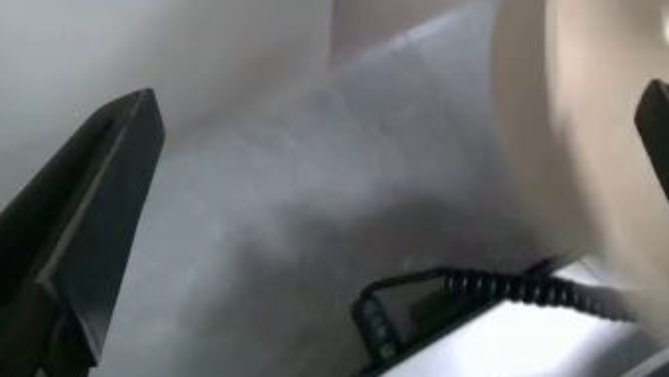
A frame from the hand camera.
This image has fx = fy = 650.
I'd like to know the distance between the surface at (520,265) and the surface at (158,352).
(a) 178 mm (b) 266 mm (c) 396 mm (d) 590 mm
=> (c) 396 mm
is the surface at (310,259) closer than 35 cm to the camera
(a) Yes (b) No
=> (b) No
